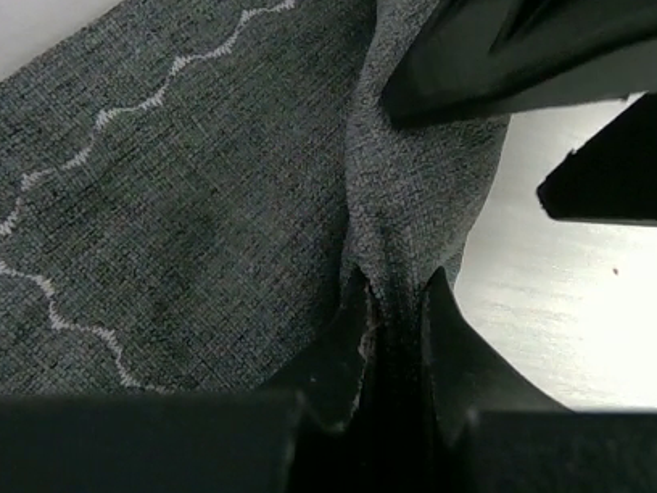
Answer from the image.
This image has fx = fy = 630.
distance from camera to point (71, 382) (mm) ... 138
camera-to-point (95, 91) distance (mm) ... 147
point (622, 149) z-depth (mm) ... 153
camera depth of point (102, 331) (mm) ... 142
